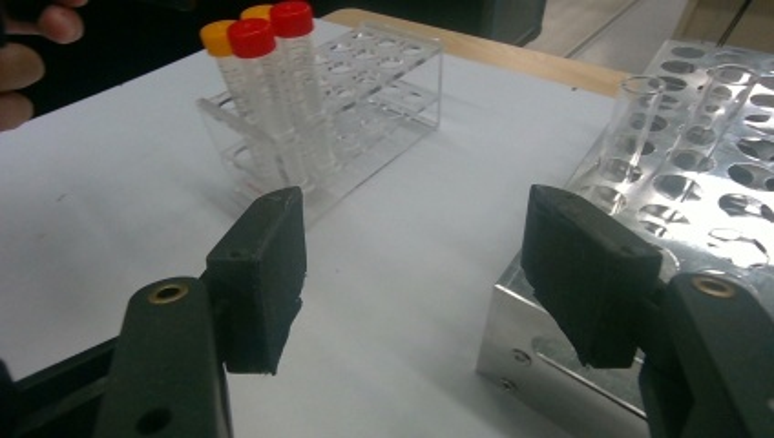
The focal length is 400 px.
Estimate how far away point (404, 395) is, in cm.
18.7
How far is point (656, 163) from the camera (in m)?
0.177
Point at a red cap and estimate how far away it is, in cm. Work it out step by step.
Pixel: (251, 35)
Edges: (229, 38), (272, 38)
Apparent size = 272 - 229 = 43 px
Real size ~ 1.9 cm
Depth = focal length * real size / apparent size = 400 * 1.9 / 43 = 17.7 cm
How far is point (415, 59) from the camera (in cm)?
27.2
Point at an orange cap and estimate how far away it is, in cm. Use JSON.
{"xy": [214, 33], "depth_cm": 19.4}
